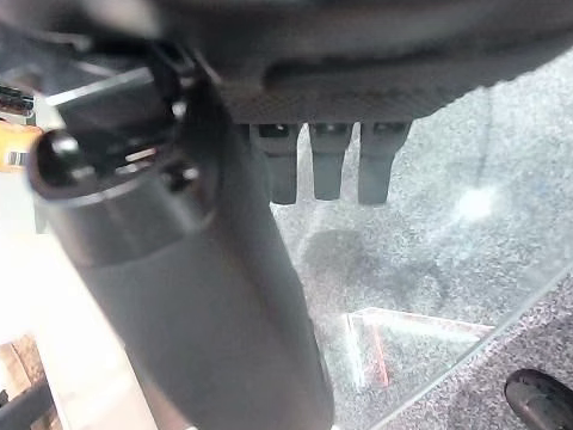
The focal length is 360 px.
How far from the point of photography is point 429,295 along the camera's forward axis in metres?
0.56

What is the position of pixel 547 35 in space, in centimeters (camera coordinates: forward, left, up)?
(5.0, -3.6, 2.5)

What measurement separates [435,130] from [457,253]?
7.50 inches

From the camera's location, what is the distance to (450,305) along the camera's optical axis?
54.4cm

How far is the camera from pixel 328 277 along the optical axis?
672 millimetres

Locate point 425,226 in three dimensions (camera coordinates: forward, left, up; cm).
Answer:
(56.6, -21.9, -1.8)

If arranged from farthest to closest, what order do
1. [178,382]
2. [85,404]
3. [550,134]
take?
[550,134], [85,404], [178,382]

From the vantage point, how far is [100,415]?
1.002 feet

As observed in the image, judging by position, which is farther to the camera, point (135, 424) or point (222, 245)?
point (135, 424)

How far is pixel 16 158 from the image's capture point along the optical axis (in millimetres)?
493

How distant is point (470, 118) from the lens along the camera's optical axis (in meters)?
0.52

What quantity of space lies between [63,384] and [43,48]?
13.50 inches

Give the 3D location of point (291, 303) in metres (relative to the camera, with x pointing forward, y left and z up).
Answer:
(0.078, -0.001, -0.019)

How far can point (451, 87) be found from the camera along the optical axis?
60mm

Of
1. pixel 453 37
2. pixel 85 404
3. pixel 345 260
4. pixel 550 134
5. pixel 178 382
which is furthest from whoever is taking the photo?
pixel 345 260

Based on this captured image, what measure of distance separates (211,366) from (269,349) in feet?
0.04

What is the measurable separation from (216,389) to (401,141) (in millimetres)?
89

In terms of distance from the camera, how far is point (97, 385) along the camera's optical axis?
1.053ft

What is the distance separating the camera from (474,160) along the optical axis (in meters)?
0.52

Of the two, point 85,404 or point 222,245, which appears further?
point 85,404

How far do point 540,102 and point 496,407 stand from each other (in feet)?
1.41

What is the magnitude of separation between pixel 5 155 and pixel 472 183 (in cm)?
64.0

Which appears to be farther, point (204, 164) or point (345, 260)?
point (345, 260)
